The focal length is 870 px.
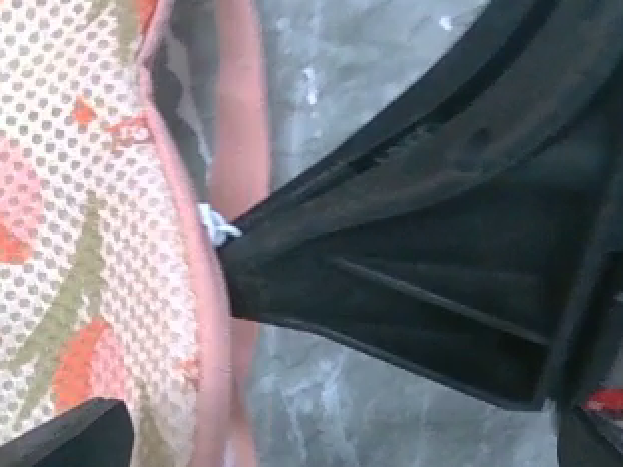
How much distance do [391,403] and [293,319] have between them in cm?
9.9

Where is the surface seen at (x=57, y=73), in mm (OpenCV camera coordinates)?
(-52, -33, 187)

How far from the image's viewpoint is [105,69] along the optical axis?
7.41 inches

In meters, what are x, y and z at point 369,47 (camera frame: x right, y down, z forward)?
(0.018, -0.056, 0.267)

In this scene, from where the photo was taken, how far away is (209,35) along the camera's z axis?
0.828 feet

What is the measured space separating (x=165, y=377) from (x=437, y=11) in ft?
0.499

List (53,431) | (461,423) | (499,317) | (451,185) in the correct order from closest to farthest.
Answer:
(53,431), (451,185), (499,317), (461,423)

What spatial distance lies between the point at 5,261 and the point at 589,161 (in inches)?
4.75

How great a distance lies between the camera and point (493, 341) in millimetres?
178

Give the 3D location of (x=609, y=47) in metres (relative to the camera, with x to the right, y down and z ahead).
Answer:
(0.040, -0.025, 0.115)

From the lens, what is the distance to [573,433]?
0.131 metres

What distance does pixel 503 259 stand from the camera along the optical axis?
166mm

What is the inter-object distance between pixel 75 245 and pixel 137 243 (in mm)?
13

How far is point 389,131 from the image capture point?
16.9 cm

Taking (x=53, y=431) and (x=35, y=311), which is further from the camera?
(x=35, y=311)

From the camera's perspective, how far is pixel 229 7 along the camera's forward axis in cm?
25.4

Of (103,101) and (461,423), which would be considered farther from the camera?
(461,423)

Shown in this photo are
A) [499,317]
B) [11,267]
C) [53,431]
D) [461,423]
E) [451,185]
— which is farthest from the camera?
[461,423]

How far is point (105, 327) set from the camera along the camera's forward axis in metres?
0.185

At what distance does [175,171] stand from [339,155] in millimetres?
35

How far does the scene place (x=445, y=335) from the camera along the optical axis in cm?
18.1
